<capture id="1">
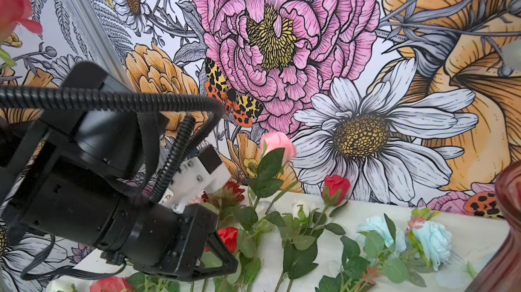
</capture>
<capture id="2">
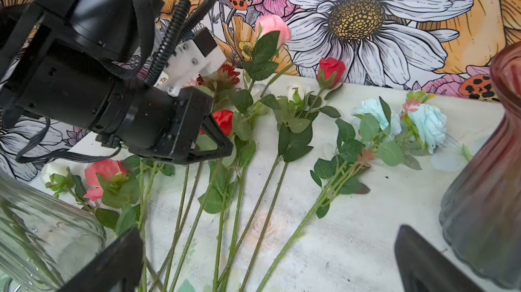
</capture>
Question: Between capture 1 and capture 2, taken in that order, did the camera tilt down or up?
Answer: Down

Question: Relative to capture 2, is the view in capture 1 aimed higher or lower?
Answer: Higher

